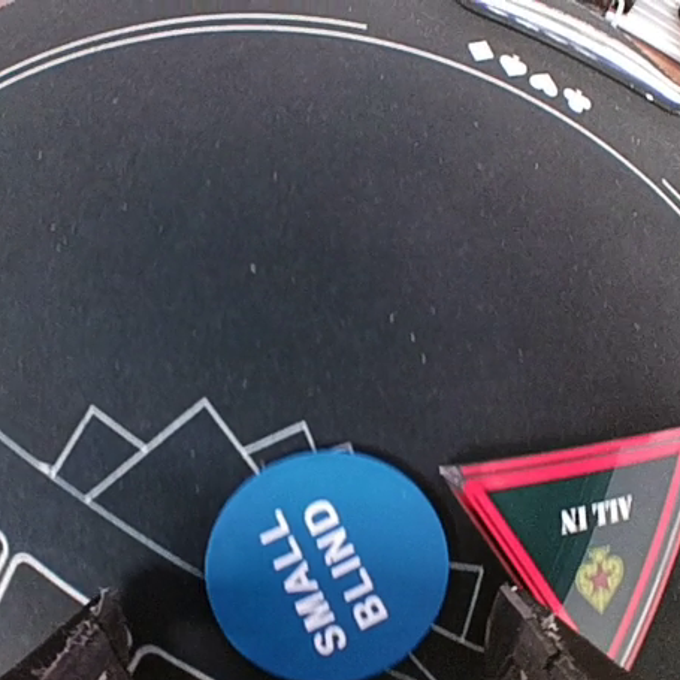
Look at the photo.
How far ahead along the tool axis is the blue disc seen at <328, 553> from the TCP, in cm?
0.8 cm or so.
